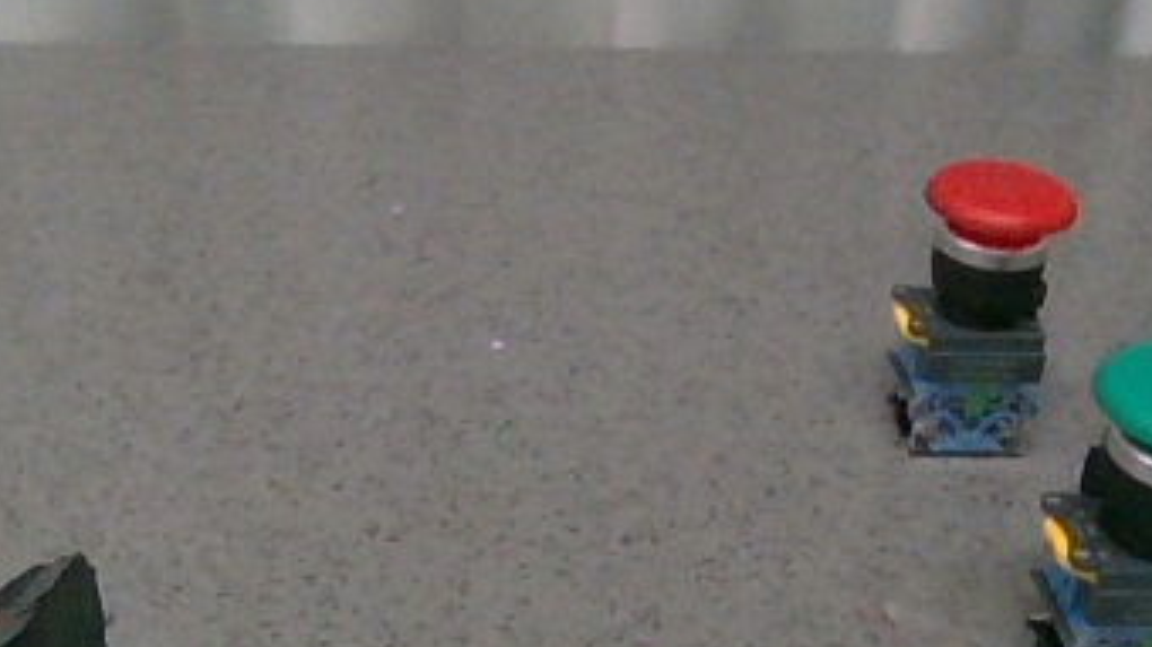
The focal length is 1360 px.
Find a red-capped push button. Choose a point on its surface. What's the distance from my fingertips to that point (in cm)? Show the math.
Where the fingertips would meet: at (632, 589), depth ~ 10.2 cm
Red-capped push button: at (994, 201), depth ~ 33.9 cm
Forward = object depth - fingertip depth = 33.9 - 10.2 = 23.7 cm
Right of the fingertips ~ 11.2 cm
Down from the fingertips ~ -4.7 cm
Distance = sqrt(forward**2 + right**2 + down**2) = sqrt(23.7**2 + 11.2**2 + (-4.7)**2) = 26.6 cm
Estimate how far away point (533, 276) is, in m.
0.465
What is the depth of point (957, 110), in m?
0.609
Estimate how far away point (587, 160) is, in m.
0.553
